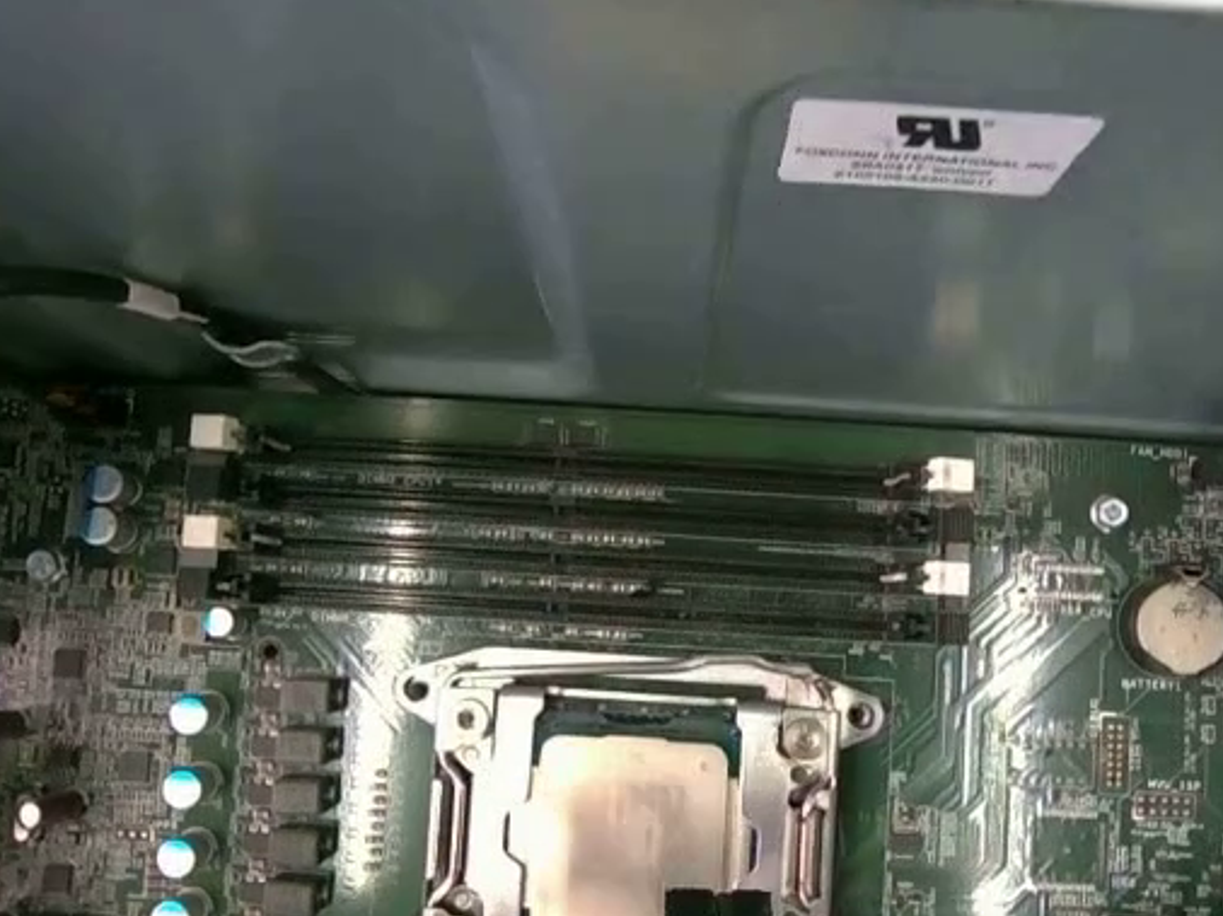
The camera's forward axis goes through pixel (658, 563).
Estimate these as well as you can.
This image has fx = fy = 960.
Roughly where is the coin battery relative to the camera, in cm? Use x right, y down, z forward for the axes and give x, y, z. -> [10.8, 1.2, 19.9]
